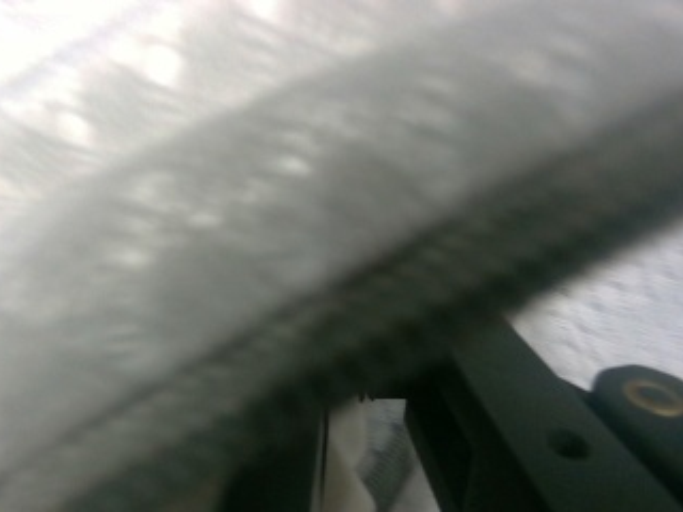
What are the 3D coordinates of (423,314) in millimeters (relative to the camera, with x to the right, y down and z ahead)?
(14, 10, 78)

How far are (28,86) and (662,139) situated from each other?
0.605 ft

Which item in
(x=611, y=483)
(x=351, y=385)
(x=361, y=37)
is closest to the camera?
(x=611, y=483)

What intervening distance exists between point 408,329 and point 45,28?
6.23 inches

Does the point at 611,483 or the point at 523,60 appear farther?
the point at 523,60

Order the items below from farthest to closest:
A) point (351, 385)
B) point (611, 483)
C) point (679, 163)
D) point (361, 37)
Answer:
point (361, 37) → point (679, 163) → point (351, 385) → point (611, 483)

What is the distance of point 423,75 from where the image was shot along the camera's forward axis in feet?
0.42

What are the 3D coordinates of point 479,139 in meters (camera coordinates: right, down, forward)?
(0.033, -0.028, 0.114)

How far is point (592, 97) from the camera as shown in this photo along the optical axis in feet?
0.37

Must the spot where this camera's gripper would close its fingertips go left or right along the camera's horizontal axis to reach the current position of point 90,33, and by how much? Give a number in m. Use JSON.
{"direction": "left", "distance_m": 0.085}

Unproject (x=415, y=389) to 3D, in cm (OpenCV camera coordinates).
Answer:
(1.1, 2.0, 6.9)

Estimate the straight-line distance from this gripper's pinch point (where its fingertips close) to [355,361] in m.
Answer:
0.04

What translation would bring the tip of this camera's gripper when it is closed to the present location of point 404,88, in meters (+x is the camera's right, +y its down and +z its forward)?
(0.017, -0.041, 0.018)

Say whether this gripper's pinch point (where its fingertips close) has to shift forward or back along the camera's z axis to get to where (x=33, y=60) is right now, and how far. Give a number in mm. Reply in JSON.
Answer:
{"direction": "forward", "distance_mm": 43}

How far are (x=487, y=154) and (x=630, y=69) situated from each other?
42 mm

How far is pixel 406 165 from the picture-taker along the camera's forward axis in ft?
0.37

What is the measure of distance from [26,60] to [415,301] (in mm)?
156

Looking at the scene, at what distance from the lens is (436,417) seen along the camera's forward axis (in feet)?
0.21

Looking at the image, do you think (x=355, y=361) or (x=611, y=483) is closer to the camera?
(x=611, y=483)

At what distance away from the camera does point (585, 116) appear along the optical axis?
0.364 ft

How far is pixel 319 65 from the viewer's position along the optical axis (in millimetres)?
136

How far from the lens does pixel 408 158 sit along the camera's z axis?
0.11m

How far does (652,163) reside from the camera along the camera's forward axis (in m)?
0.11

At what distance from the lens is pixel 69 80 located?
0.486 feet

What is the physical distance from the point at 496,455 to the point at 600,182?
0.258ft

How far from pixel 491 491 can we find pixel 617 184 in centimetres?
8.2
